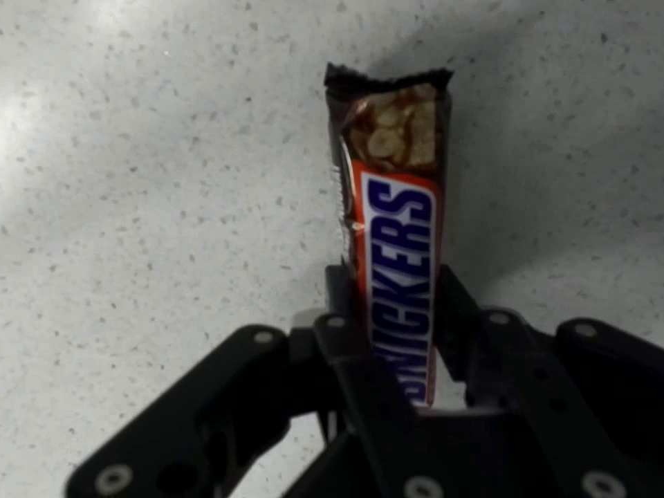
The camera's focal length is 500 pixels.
The z-distance from the camera to the point at (x=437, y=51) is 0.16 metres.
The z-distance from the camera to the point at (x=359, y=180) is 0.13 metres.
From where the picture was taken, the point at (x=637, y=360) is about 0.11 metres away.
The camera sees the point at (x=45, y=290) at a depth of 0.19 metres.
From the look of it, the point at (x=247, y=88) is 0.16 metres from the camera.
From the look of it, the point at (x=479, y=95) is 0.17 metres from the camera.
